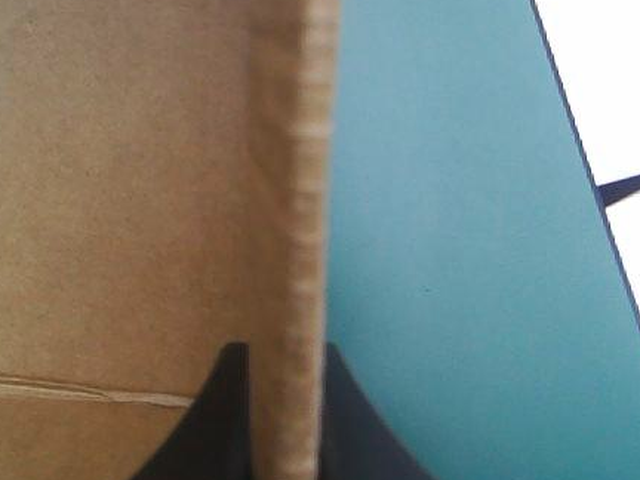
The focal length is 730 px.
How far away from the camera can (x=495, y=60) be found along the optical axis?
30.6 cm

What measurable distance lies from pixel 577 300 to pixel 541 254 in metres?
0.023

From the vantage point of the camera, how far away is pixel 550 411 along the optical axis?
0.306 metres

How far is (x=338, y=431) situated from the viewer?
0.092m

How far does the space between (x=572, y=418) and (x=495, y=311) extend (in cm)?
5.2

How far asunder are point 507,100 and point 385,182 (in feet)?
0.198

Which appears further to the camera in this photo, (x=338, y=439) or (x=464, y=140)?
(x=464, y=140)

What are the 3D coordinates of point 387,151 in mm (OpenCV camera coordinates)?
(28, -36, 303)

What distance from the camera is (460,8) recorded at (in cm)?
30.4

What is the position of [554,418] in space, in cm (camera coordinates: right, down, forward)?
(9.3, 7.1, 30.6)

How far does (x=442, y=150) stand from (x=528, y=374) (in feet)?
0.316

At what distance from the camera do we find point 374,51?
0.996ft

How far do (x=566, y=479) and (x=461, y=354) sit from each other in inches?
2.50

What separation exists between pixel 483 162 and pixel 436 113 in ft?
0.091

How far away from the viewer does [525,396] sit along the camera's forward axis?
305 millimetres

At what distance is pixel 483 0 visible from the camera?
30.5 cm

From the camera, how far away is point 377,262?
30.2 centimetres

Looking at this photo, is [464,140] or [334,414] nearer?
[334,414]

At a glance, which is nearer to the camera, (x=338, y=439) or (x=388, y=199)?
(x=338, y=439)

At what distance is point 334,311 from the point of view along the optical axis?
0.301m

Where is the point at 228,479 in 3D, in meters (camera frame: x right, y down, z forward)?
(-0.010, 0.026, 0.080)
